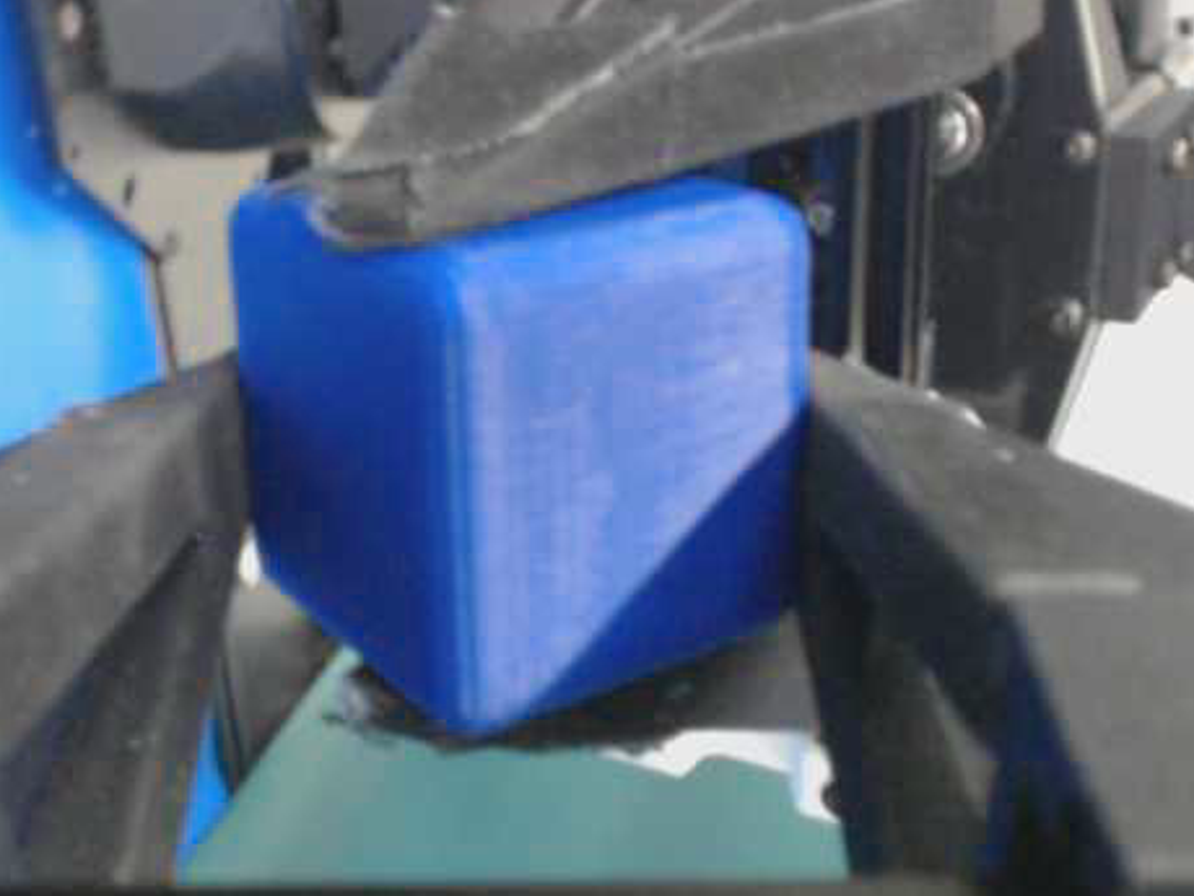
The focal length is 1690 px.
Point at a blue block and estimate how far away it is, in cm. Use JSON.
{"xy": [525, 432], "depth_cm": 11.7}
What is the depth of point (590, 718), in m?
0.149
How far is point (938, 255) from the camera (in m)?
0.200
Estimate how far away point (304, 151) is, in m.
0.785
